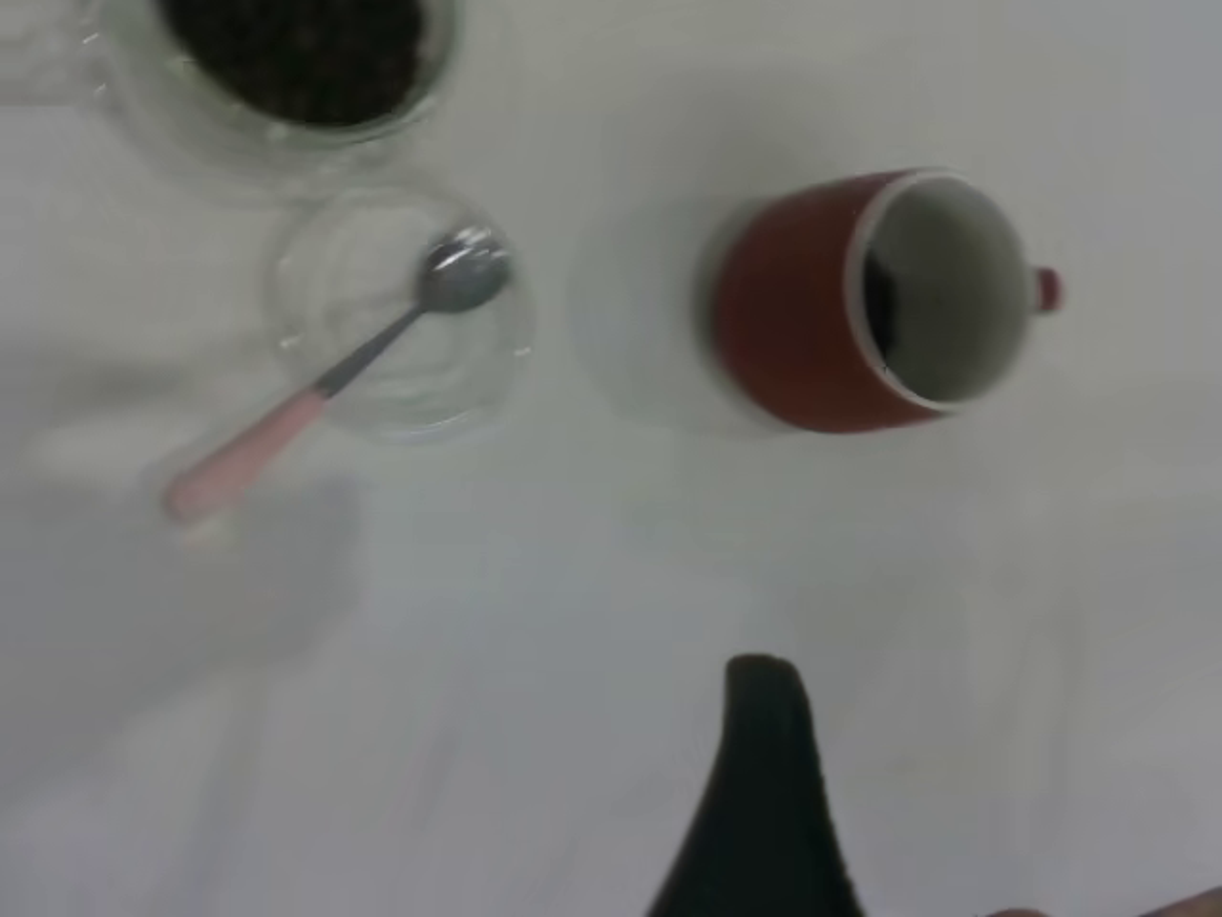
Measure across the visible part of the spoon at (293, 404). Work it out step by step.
Real span ≈ 14.4 cm
Endpoints: (164, 506), (501, 242)
Span in pixels = √((501 − 164)² + (506 − 242)²) = 428 px
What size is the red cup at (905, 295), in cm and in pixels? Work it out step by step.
Real span ≈ 11.7 cm
Endpoints: (715, 334), (1041, 269)
Span in pixels = √((1041 − 715)² + (334 − 269)²) = 332 px
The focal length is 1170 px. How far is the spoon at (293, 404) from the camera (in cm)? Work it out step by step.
Depth = focal length × real span ÷ span in pixels = 1170 × 14.4 ÷ 428 = 39.4 cm
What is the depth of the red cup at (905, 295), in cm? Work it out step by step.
Depth = focal length × real span ÷ span in pixels = 1170 × 11.7 ÷ 332 = 41.2 cm
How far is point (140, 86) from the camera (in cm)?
36.9
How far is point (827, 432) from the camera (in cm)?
43.5
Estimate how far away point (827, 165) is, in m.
0.481
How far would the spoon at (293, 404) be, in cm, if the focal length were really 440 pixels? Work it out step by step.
Depth = focal length × real span ÷ span in pixels = 440 × 14.4 ÷ 428 = 14.8 cm
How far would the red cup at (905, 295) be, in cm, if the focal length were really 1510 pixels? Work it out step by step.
Depth = focal length × real span ÷ span in pixels = 1510 × 11.7 ÷ 332 = 53.2 cm
